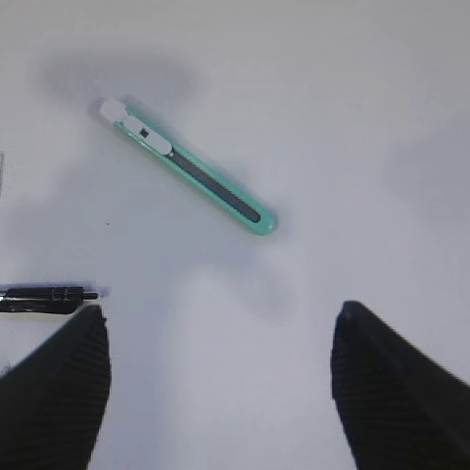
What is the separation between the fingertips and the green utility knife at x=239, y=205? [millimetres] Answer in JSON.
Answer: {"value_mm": 173}
